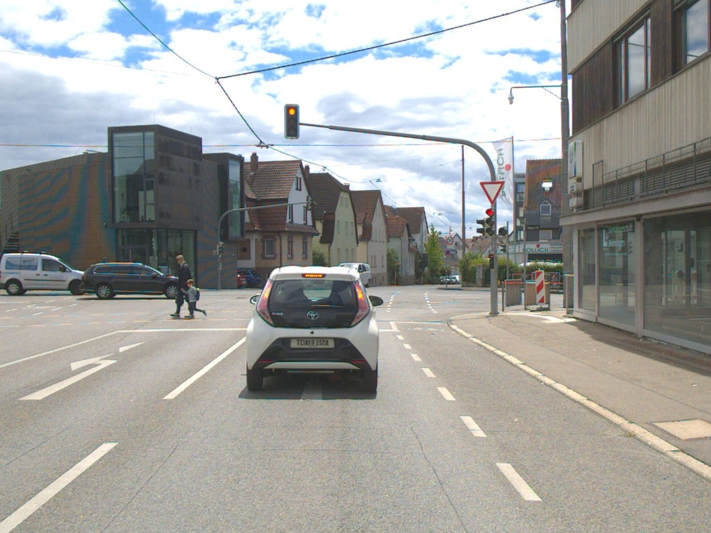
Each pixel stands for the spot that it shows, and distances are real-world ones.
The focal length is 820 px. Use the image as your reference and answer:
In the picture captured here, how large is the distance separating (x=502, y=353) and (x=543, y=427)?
664 centimetres

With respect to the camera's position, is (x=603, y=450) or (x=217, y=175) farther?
(x=217, y=175)

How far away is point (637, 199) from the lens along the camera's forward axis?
53.7 feet

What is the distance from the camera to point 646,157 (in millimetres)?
15426

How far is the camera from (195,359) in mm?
13315

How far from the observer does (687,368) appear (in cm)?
1147

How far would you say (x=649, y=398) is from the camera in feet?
30.5

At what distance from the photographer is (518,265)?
183 ft

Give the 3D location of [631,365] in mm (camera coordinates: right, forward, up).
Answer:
(4160, 12210, -1425)

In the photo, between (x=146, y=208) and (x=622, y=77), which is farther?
(x=146, y=208)

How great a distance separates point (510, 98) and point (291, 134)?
11841 mm

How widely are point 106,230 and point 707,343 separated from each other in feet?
151

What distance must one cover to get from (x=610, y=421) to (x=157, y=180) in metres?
46.2

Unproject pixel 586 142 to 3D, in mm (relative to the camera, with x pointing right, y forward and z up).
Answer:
(5597, 19660, 2859)

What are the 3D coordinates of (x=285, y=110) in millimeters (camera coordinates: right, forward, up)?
(-2119, 24929, 4534)

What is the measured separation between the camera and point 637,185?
53.5 ft

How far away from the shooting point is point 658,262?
1965cm

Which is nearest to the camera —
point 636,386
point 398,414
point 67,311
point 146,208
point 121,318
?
point 398,414

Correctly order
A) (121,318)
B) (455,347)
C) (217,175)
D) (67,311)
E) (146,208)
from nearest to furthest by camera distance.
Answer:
(455,347), (121,318), (67,311), (146,208), (217,175)

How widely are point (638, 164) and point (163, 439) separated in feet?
38.1

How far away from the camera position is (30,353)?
14926 millimetres

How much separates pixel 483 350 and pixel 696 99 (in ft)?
18.6

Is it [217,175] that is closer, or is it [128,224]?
[128,224]
